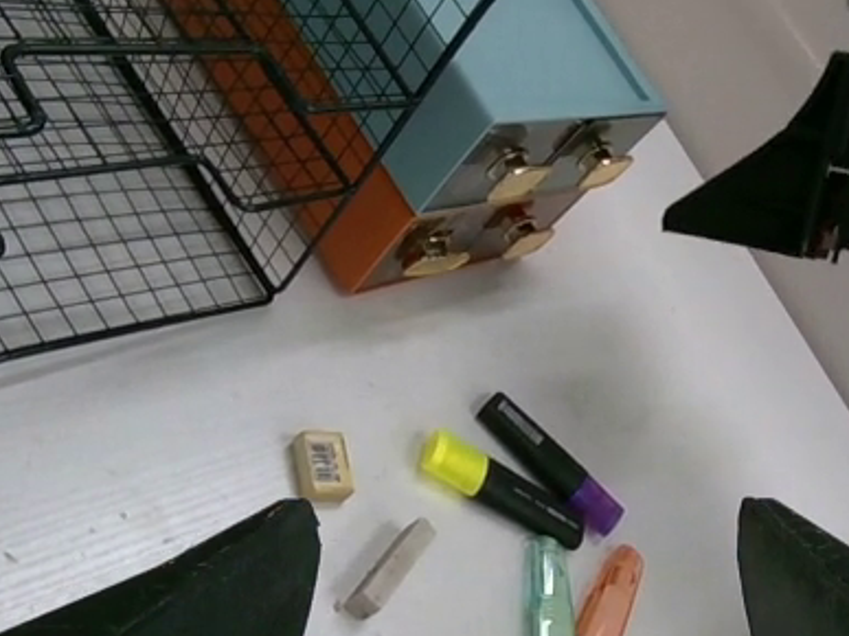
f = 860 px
Poking the purple-capped highlighter located at 549,461 so it drifts away from the grey stick located at 389,566: right or left side, as the camera sees it?
A: right
B: left
Answer: B: left
From the camera's spot, on which side of the tan eraser located at 321,463 should I tell someone to look for the yellow-capped highlighter located at 499,492, right or left?
A: right
B: left
Answer: A: right
From the viewpoint of someone facing the lens, which side is the grey stick located at 389,566 on when compared to the green highlighter located at 549,615, right or left?
A: left
B: right
Answer: B: right
If a tool must reach the tan eraser located at 321,463 from the side facing the orange highlighter located at 608,608, is that right or left, from the camera's view?
A: left
B: right
Answer: B: right
